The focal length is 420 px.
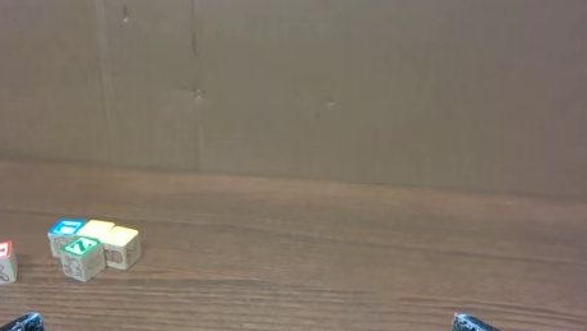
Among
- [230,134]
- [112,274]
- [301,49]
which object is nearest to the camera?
[112,274]

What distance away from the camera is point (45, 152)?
2.141ft

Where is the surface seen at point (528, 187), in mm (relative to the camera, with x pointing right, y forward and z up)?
(327, 617, -31)

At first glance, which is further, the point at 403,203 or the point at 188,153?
the point at 188,153

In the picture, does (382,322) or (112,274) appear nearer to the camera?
(382,322)

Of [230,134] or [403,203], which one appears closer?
[403,203]

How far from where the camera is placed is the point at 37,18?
1.883ft

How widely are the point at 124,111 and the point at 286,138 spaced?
0.252 meters

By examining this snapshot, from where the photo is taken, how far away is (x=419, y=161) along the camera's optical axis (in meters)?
0.614

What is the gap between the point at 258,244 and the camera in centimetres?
46.2

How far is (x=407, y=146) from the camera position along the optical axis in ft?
1.994

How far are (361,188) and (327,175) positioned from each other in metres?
0.054

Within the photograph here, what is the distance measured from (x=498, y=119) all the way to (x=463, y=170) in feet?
0.264

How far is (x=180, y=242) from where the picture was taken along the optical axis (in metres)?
0.457

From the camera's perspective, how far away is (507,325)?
0.372 metres

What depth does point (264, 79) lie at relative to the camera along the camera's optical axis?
58.5 cm

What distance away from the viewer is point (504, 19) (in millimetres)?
540

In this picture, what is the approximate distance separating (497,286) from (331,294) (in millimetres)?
165

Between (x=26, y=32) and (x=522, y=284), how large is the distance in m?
0.716

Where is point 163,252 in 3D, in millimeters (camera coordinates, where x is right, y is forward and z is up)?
(-142, 436, -95)

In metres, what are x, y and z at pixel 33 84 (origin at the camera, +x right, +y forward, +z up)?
(-0.407, 0.611, 0.127)

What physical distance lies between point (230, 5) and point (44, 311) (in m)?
0.425

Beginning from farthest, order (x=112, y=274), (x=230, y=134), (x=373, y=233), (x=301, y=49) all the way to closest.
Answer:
(x=230, y=134), (x=301, y=49), (x=373, y=233), (x=112, y=274)
